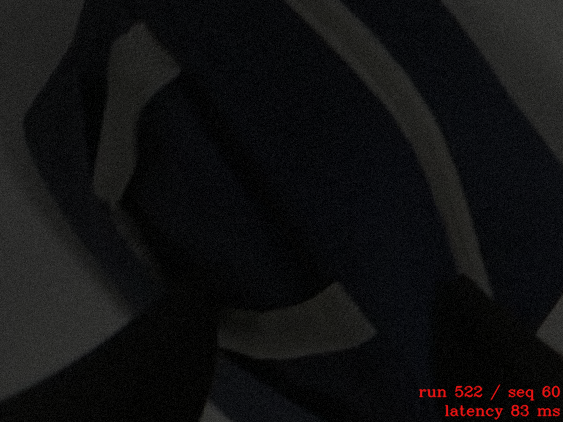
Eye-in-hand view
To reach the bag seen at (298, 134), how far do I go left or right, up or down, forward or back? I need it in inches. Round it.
Go 0in left, 1in up and 3in forward.
